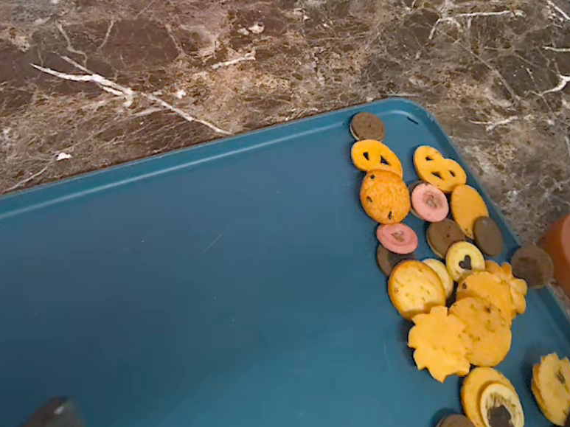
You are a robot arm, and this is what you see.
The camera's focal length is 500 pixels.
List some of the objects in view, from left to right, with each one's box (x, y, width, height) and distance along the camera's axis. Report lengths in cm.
- brown round cookie: [350, 111, 36, 30]; 43.0 cm
- yellow cookie: [351, 139, 52, 40]; 41.3 cm
- yellow cookie: [360, 170, 51, 54]; 38.2 cm
- pink round cookie: [376, 223, 43, 31]; 37.1 cm
- yellow cookie: [388, 260, 59, 60]; 34.8 cm
- yellow cookie: [408, 305, 62, 78]; 32.8 cm
- pink round cookie: [411, 182, 39, 41]; 39.1 cm
- yellow cookie: [414, 145, 53, 48]; 42.4 cm
- brown round cookie: [425, 219, 41, 38]; 38.3 cm
- yellow cookie: [444, 241, 40, 41]; 37.3 cm
- yellow cookie: [451, 184, 37, 54]; 40.9 cm
- yellow cookie: [451, 295, 60, 71]; 33.5 cm
- brown round cookie: [473, 216, 31, 41]; 40.1 cm
- brown round cookie: [511, 245, 44, 43]; 38.9 cm

